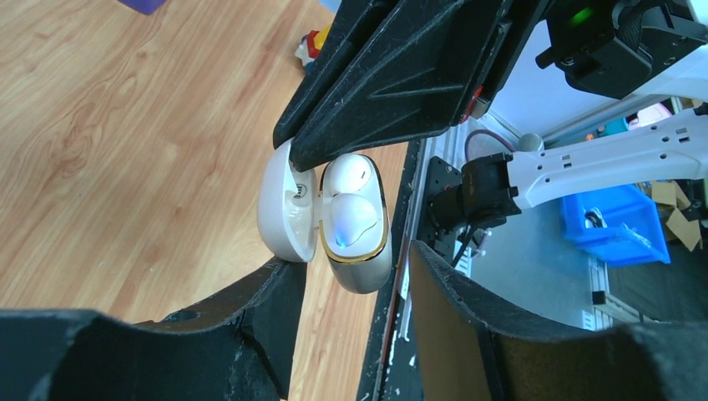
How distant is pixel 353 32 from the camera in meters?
0.131

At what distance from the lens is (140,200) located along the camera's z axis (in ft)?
1.162

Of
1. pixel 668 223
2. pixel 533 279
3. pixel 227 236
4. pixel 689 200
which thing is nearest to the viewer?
pixel 227 236

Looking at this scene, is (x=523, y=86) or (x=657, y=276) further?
(x=657, y=276)

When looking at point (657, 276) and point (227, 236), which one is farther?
point (657, 276)

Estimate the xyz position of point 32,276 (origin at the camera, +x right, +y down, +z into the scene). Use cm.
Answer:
(-27.0, 5.9, 29.4)

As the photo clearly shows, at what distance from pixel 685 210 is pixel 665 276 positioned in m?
0.606

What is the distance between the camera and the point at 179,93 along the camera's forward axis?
0.409 metres

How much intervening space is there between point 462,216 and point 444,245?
6.1 cm

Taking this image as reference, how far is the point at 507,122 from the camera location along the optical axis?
79.6 centimetres

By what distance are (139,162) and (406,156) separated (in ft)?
1.228

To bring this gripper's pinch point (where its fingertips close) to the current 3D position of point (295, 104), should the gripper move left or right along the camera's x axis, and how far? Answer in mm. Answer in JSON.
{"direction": "left", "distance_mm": 23}

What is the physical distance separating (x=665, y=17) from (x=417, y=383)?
17.40 inches

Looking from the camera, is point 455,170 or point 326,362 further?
point 455,170

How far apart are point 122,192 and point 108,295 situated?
97 millimetres

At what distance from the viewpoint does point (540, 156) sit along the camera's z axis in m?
0.441

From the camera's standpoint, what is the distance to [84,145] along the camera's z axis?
1.121ft

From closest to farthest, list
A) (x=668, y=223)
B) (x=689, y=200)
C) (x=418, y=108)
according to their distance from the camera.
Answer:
(x=418, y=108) → (x=668, y=223) → (x=689, y=200)

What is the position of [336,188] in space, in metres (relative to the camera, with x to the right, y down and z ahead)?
(-0.009, -0.006, 0.129)

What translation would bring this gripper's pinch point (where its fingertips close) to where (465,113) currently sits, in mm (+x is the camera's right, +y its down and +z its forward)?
(51, -60, 20)

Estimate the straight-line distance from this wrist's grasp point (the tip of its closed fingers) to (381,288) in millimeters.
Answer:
354

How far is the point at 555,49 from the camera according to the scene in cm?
22.7

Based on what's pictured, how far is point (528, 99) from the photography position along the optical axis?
73.6cm

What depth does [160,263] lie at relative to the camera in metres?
0.348

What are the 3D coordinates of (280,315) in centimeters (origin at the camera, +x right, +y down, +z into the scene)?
(-2.1, 3.0, 9.6)

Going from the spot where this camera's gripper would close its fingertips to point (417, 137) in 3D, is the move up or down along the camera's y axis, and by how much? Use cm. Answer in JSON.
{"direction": "up", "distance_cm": 4.8}

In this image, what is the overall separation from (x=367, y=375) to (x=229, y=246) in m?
0.227
